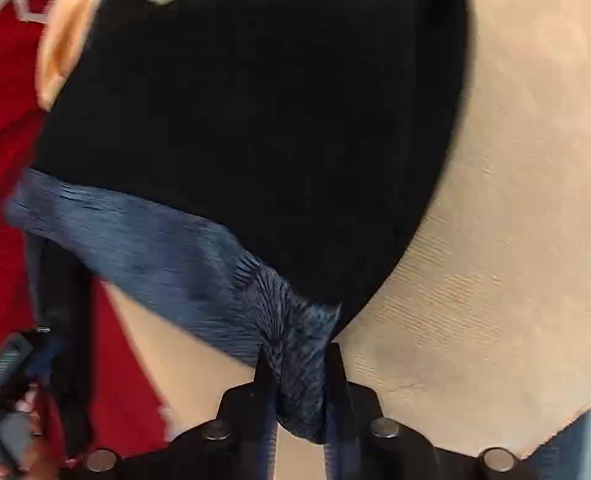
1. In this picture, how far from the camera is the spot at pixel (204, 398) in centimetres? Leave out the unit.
19.7
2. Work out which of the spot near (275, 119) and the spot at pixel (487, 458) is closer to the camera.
spot at pixel (487, 458)
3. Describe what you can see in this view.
Your black gripper fingers are pinching the blue-grey band along the edge of a piece of black fabric. The fabric lies over a beige surface, with something red on the left side. Part of another dark gripper-like device is visible at the lower left.
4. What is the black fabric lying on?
A beige, cloth-like surface
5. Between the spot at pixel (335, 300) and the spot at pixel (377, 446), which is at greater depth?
spot at pixel (335, 300)
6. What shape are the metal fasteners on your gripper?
Round
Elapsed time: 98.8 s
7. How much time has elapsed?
98.8 s
